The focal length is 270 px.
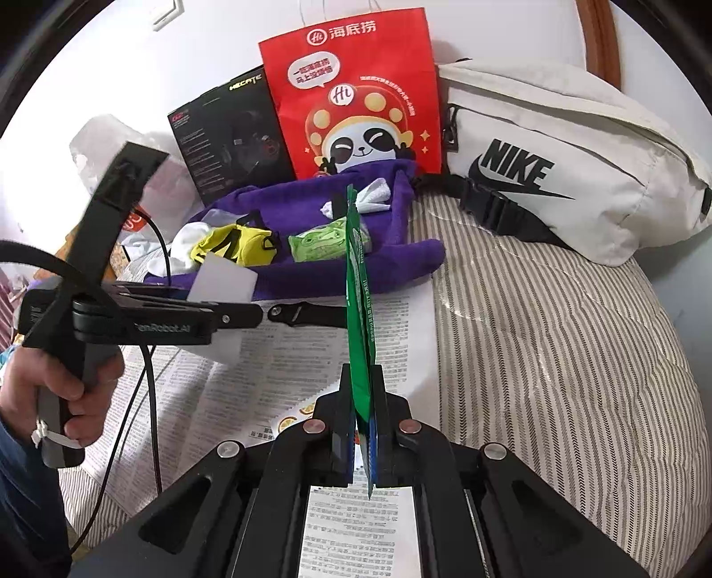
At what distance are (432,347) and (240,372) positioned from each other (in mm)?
156

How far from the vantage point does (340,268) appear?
8.98 inches

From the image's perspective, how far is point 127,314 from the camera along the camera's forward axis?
0.094m

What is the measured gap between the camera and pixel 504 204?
9.98 inches

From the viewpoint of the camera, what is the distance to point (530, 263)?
0.237m

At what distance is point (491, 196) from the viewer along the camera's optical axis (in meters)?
0.263

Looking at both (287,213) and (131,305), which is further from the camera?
(287,213)

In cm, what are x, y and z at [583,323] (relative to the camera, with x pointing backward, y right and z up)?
(-17.9, 19.1, -1.8)

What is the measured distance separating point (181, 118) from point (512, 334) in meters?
0.558

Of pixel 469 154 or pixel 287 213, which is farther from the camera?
pixel 287 213

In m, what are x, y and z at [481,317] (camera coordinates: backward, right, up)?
(-0.206, 0.097, -0.012)

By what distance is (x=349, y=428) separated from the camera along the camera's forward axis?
3.11 inches

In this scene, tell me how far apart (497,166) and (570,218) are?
0.341 feet

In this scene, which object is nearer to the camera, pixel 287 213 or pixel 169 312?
pixel 169 312

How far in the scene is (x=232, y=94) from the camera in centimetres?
29.1

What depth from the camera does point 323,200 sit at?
0.381 meters

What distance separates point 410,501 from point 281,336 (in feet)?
0.545

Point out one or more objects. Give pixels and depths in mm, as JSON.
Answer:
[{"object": "green packet", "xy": [358, 311], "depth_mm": 106}, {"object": "block", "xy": [222, 278], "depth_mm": 200}]
